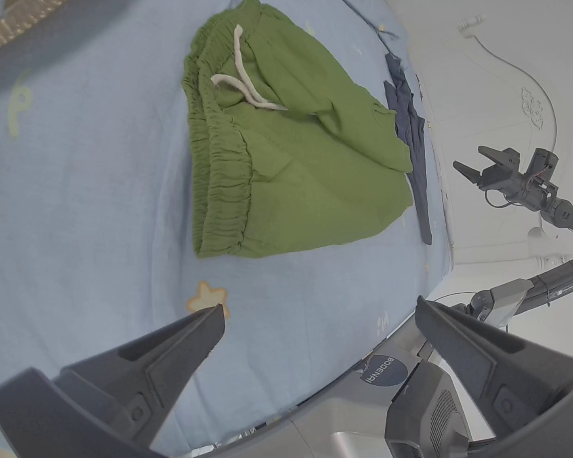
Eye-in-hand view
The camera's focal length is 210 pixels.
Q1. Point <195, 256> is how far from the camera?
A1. 16.2cm

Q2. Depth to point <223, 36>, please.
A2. 13.7cm

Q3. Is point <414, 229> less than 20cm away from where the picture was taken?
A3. No

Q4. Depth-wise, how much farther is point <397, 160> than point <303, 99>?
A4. 21.0cm

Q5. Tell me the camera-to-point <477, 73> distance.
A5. 60.9cm

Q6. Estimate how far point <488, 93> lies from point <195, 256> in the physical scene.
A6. 131.0cm

